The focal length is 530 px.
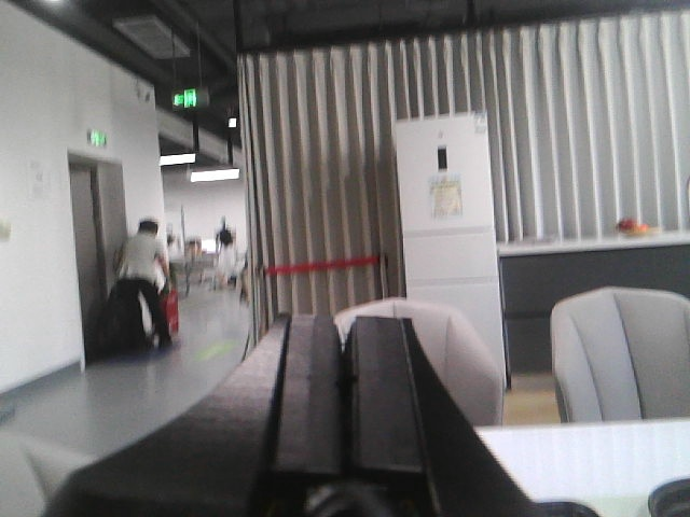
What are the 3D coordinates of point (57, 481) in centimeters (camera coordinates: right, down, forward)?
(-37.9, 32.3, 70.7)

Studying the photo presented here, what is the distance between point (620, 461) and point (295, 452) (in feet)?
2.852

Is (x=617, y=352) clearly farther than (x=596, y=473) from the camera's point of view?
Yes

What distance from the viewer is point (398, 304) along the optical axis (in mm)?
1475

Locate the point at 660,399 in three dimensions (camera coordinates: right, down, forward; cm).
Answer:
(78.6, 40.6, 134.1)

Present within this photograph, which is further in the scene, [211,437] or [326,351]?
[326,351]

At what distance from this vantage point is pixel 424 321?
142.1 centimetres

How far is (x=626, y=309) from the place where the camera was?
56.08 inches

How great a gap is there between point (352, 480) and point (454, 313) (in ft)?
4.555

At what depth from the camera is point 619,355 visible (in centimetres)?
137.7

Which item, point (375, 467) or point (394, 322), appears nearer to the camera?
point (375, 467)

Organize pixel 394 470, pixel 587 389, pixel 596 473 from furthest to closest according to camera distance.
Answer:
pixel 587 389 > pixel 596 473 > pixel 394 470

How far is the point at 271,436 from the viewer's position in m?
0.078

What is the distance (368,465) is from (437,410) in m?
0.016

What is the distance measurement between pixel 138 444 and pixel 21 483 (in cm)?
74.8

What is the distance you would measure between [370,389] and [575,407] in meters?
1.332

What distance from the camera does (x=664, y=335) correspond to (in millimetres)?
1369

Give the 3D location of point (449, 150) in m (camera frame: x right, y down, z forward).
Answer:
(0.640, -0.535, 3.295)

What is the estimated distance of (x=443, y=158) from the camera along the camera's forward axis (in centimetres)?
329.8

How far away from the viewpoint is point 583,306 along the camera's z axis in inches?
55.73

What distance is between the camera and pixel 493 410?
125.7 cm

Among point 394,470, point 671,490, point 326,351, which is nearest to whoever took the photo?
point 394,470

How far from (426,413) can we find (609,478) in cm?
79.9
